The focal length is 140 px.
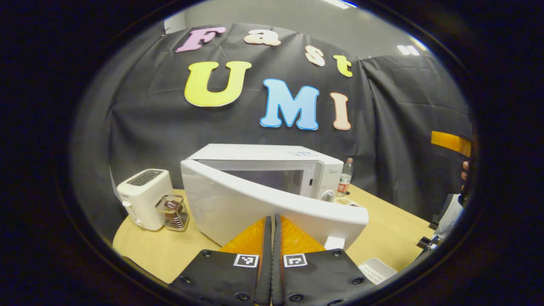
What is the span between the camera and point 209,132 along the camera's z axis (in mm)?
608

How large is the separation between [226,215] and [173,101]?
67.6 cm

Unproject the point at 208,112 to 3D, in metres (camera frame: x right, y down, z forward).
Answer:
(-0.315, -0.238, 0.587)

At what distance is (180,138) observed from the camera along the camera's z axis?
0.555m

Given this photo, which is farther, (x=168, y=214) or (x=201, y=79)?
(x=201, y=79)

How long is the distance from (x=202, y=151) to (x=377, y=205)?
32.52 inches

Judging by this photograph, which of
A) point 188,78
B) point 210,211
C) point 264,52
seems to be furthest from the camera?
point 264,52

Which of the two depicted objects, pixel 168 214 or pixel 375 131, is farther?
pixel 375 131

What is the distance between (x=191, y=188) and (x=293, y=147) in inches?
17.32

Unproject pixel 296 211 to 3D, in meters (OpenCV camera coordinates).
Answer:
(0.025, 0.067, 0.130)

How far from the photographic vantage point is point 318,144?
816 mm

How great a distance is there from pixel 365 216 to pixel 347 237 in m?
0.032

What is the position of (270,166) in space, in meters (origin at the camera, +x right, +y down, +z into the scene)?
(-0.006, 0.030, 0.329)

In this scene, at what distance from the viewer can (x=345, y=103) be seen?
856mm

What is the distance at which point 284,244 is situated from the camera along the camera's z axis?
8.5 centimetres

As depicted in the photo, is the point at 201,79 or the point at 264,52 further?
the point at 264,52

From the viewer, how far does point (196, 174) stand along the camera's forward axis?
0.693ft

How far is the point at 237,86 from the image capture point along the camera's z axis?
23.84 inches

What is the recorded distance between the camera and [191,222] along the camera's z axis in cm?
36.6

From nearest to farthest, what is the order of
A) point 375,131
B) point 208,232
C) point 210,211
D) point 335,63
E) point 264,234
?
point 264,234 → point 210,211 → point 208,232 → point 335,63 → point 375,131

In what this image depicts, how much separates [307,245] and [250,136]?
0.645 m

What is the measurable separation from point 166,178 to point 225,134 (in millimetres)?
365

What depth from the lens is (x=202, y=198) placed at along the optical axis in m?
0.221
